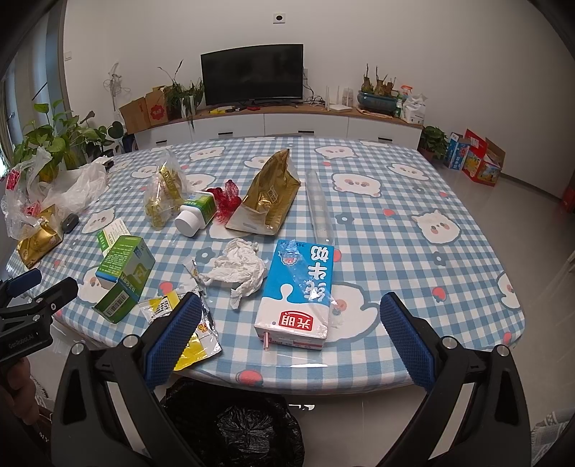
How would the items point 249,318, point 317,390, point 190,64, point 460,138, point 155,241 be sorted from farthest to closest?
point 460,138
point 190,64
point 155,241
point 249,318
point 317,390

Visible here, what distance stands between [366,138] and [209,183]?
1.33 meters

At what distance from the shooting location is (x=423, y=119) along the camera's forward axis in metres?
1.25

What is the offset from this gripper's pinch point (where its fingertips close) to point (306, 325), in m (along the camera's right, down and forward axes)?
(0.011, 0.043, 0.052)

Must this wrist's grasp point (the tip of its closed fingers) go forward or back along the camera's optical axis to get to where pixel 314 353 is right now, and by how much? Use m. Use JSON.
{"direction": "forward", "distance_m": 0.069}

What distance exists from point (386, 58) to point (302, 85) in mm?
689

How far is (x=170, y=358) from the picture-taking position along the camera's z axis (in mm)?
67

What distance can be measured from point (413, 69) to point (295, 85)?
94.6 cm

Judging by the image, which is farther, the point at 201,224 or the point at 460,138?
the point at 460,138

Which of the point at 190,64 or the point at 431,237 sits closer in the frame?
the point at 431,237

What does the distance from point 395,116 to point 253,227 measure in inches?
62.16

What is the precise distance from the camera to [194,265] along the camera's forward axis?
0.900ft

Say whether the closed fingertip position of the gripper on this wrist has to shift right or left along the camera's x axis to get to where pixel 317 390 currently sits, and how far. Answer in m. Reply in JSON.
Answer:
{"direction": "right", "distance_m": 0.023}

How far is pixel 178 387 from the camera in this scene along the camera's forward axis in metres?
0.30

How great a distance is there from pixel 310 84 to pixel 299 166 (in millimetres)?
1288

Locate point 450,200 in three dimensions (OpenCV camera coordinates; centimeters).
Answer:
(34.6, -7.3, 39.7)

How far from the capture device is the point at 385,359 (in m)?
0.19

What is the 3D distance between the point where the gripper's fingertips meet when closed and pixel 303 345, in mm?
96

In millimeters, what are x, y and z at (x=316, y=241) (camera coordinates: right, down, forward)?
(31, 10, 303)

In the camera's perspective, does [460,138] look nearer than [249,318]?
No

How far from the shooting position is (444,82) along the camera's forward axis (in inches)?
46.17

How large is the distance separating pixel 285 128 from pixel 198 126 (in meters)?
0.64

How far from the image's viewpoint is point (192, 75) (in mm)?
1267

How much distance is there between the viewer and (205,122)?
135.0cm

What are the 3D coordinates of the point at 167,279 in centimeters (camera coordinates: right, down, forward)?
(-16.7, 6.1, 25.7)

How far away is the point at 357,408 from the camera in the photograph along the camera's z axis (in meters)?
0.47

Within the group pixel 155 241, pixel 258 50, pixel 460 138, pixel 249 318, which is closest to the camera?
pixel 249 318
